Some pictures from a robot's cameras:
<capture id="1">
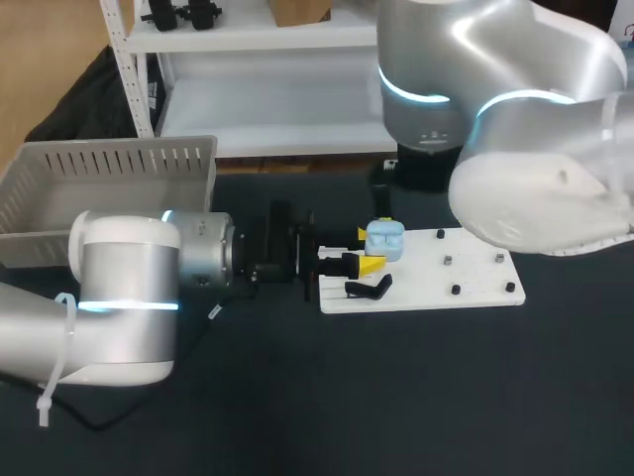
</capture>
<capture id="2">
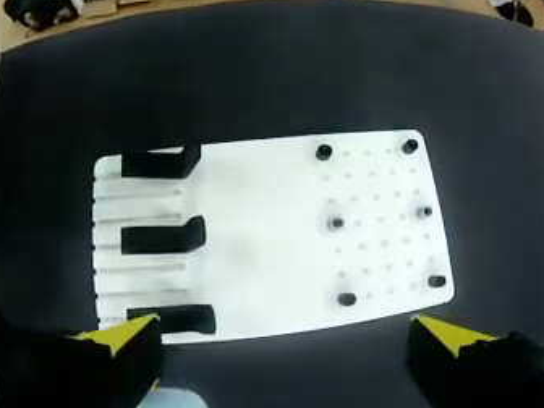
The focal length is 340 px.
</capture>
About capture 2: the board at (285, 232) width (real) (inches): 6.2
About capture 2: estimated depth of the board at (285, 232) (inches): 10.5
